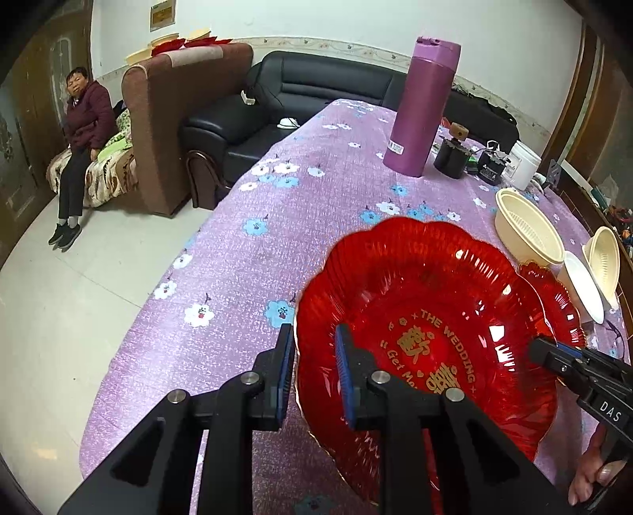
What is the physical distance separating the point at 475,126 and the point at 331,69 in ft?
3.17

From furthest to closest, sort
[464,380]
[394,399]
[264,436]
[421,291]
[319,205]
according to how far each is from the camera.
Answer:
1. [319,205]
2. [421,291]
3. [464,380]
4. [264,436]
5. [394,399]

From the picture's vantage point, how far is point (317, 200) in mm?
247

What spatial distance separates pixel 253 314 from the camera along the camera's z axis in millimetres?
158

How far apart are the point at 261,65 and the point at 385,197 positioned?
1.53m

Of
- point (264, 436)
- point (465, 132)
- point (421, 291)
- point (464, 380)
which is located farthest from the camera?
point (465, 132)

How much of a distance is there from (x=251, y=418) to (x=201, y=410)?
0.70 inches

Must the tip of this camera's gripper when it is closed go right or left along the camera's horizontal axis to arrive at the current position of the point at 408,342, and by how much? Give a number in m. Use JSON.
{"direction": "right", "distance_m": 0.067}

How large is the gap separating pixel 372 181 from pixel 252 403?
0.954 feet

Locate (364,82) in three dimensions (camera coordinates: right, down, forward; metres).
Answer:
(0.285, -1.091, 1.124)

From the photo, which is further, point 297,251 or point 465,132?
point 465,132

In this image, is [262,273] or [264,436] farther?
[262,273]

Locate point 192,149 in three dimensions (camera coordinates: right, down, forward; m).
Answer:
(-0.655, -0.620, 1.060)

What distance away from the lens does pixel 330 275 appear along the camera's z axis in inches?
5.95

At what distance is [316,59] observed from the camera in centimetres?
110.7

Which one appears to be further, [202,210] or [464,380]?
[202,210]

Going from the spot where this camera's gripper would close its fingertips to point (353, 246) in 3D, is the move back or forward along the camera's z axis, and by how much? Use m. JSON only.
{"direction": "forward", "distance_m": 0.031}

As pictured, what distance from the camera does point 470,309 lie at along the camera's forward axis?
0.17 m

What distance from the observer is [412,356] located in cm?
15.5

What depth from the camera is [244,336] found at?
147 millimetres

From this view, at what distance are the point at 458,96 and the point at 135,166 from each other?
196.9 cm

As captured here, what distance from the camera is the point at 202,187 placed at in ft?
4.02

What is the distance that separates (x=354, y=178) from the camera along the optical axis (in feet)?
0.95

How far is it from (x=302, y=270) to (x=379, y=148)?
29.6cm

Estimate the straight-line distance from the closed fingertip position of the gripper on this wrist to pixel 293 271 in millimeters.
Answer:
66

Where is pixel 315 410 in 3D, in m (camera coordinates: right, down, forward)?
(0.000, 0.069, 0.103)

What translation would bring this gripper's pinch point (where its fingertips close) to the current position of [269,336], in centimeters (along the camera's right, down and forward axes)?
(-3.0, 1.1, 2.1)
